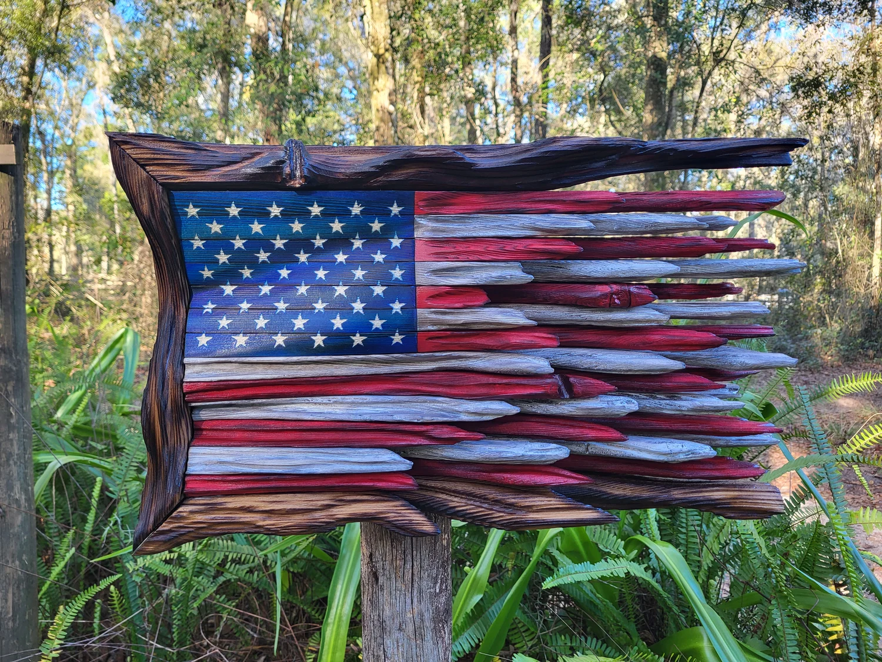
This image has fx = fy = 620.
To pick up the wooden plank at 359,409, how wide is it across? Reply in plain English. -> The wooden plank at 359,409: about 0.031 m.
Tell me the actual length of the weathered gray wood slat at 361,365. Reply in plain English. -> About 0.478 m.
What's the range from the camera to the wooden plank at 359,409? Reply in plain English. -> About 0.821 m from the camera.
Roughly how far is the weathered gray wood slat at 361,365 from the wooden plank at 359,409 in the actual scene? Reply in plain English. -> Roughly 0.058 m.
